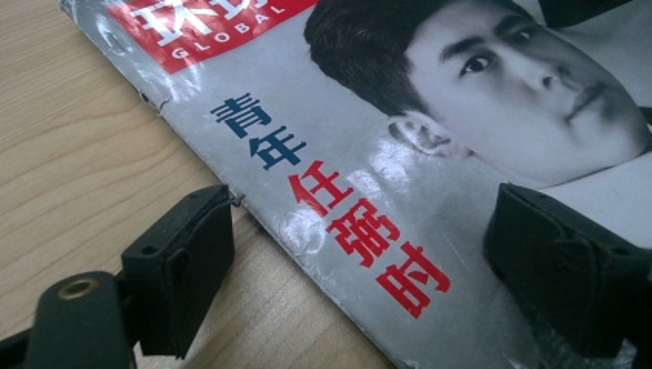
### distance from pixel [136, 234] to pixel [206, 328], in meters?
about 0.038 meters

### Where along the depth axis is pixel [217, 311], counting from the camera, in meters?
about 0.093 meters

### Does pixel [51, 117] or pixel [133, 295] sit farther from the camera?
pixel [51, 117]

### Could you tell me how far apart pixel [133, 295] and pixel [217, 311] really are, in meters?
about 0.038 meters

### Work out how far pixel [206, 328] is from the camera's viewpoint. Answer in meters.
about 0.091 meters

